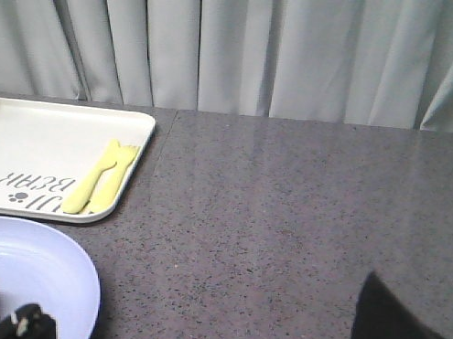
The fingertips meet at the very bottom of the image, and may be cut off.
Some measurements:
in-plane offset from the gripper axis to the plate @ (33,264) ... 5.6 inches left / 4.4 inches down
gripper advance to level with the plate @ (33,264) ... 9.9 inches
